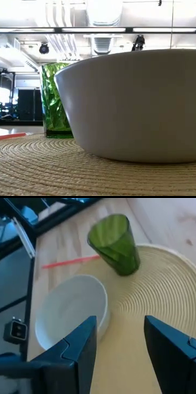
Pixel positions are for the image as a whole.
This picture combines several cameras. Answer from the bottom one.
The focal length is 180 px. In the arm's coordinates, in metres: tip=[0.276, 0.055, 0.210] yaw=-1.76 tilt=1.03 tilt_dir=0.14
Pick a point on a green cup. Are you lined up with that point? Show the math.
Green cup: pixel (115, 242)
Where the gripper would land if it went straight down: (182, 376)
Offset right in the picture ≈ -0.051 m
Offset up in the picture ≈ 0.207 m
Picture right, in the arm's axes = (cos(yaw), sin(yaw)) = (cos(-1.76), sin(-1.76)) = (-0.188, -0.982)
Picture up, in the arm's axes = (-sin(yaw), cos(yaw)) = (0.982, -0.188)
Move = offset right × picture right + offset up × picture up = -0.051 × (-0.188, -0.982) + 0.207 × (0.982, -0.188) = (0.213, 0.011) m
Goal = tip + move = (0.276, 0.055) + (0.213, 0.011) = (0.489, 0.066) m
Distance to move = √(0.213² + 0.011²) = 0.213 m
Lined up (within 0.02 m)? 0.213 ≥ 0.02, so no
